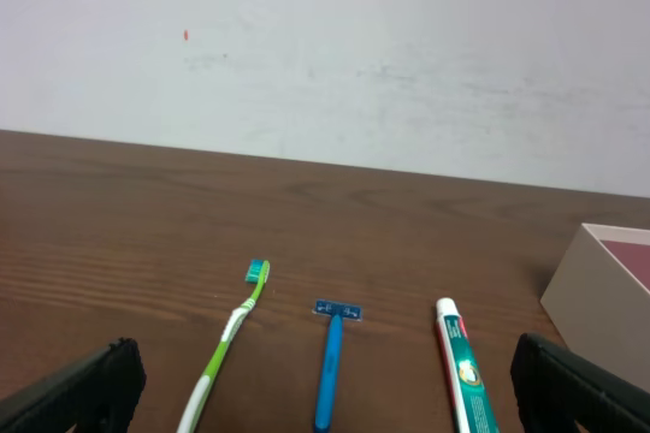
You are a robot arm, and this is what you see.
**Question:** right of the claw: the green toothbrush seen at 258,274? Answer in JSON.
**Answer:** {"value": false}

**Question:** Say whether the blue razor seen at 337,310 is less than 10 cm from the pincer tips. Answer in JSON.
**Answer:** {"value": false}

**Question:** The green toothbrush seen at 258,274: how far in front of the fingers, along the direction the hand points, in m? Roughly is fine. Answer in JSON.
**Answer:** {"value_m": 0.23}

